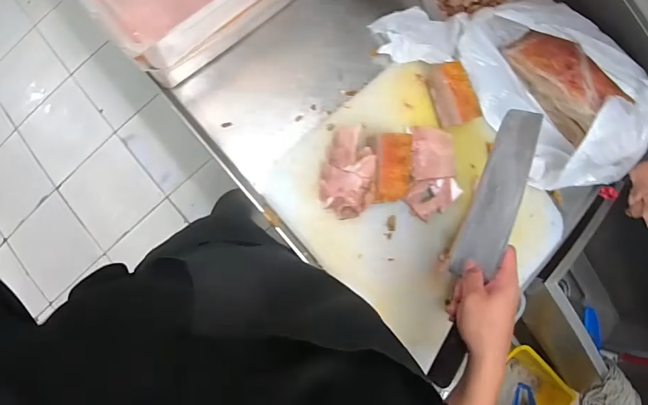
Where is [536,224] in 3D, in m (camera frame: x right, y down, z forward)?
(0.342, 0.038, 0.639)

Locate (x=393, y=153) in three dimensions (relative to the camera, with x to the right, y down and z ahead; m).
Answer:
(0.092, -0.063, 0.565)

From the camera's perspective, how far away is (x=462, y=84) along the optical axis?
1.850ft

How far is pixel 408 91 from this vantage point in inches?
24.62

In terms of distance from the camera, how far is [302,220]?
591 mm

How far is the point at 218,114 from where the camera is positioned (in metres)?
0.615

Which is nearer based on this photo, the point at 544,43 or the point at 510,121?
the point at 510,121

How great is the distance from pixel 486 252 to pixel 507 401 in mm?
1218

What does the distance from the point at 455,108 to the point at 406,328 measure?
317 millimetres

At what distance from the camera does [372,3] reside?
26.90 inches

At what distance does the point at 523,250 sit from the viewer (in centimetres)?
63.1

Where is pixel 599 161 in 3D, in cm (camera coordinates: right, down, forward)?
(43.3, -5.6, 58.0)

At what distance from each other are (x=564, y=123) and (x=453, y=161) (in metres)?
0.236

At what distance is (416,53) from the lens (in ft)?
2.013

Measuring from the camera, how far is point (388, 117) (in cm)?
62.1

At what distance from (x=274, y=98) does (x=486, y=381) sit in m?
0.472

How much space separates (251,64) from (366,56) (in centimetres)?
18.6

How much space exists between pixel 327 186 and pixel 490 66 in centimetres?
32.3

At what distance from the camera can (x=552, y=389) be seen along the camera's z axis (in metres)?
1.335
